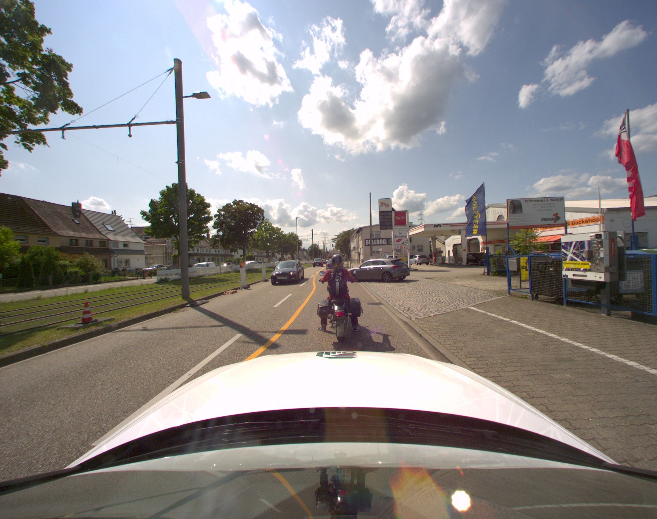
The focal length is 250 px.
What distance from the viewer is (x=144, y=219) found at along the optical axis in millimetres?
23141

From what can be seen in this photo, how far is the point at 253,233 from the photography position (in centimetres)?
4560

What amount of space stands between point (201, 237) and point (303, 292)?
21204mm

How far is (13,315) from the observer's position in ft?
28.3

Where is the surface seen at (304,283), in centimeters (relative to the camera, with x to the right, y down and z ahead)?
(-178, 157, 1520)

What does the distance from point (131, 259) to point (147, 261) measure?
858cm

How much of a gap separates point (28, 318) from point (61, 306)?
272cm

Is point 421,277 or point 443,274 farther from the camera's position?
point 443,274

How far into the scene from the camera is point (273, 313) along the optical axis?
22.9 feet

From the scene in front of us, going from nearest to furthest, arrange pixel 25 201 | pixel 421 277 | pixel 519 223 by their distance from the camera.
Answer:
pixel 519 223 → pixel 421 277 → pixel 25 201

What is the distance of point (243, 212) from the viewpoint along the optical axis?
39282 mm

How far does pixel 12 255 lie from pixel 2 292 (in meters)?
6.69

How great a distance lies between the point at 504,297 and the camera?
7.74m

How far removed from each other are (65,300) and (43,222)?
29337 millimetres

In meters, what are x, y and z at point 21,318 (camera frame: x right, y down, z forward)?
(-10.19, 1.94, 8.03)

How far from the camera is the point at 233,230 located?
3864cm

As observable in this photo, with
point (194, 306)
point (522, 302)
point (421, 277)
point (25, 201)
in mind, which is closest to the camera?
point (522, 302)

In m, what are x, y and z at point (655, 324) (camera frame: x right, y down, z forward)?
(5.78, 1.18, 4.42)

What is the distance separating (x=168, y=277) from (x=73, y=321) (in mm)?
16630

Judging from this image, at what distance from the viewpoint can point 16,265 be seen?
70.6 ft

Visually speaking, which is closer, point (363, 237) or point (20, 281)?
point (20, 281)

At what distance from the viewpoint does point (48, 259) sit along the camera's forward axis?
67.3 ft

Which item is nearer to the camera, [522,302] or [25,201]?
[522,302]
